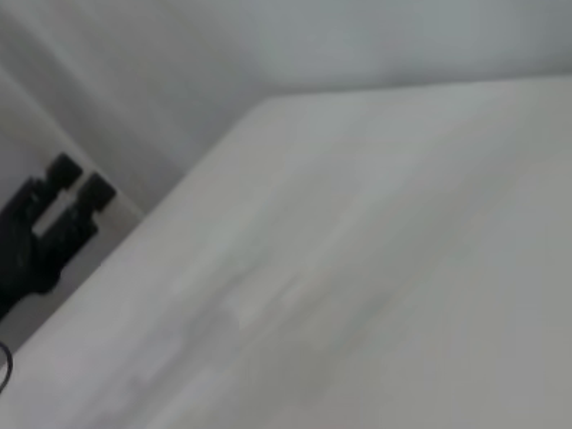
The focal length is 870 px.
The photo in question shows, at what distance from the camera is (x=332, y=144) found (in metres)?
0.678

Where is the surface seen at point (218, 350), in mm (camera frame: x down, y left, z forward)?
(88, 44, 558)

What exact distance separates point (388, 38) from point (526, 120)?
155mm

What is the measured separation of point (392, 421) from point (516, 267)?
9.7 centimetres

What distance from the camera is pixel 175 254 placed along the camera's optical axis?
0.724m

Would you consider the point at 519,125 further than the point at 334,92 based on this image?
No

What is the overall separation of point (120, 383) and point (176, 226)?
0.629 ft

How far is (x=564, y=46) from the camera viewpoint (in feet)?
1.744

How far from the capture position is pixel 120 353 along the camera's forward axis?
65.1 centimetres

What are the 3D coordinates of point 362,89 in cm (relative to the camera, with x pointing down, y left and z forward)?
(-10.2, -6.2, 72.0)

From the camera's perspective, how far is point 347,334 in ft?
1.570

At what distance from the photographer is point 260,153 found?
2.518 ft

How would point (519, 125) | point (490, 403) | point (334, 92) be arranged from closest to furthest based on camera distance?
point (490, 403)
point (519, 125)
point (334, 92)

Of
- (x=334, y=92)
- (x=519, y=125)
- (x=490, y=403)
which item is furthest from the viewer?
(x=334, y=92)

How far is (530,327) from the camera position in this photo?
0.392 metres

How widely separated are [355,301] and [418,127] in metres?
0.164

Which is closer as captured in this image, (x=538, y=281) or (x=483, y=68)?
(x=538, y=281)

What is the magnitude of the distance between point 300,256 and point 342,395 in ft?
0.501

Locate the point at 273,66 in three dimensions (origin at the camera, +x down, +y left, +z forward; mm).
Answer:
(-133, 12, 792)

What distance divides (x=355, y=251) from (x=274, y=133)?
0.868 ft

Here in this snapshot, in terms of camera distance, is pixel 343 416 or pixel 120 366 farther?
pixel 120 366

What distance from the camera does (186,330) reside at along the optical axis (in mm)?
607

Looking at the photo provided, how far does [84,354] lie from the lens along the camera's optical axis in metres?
0.693
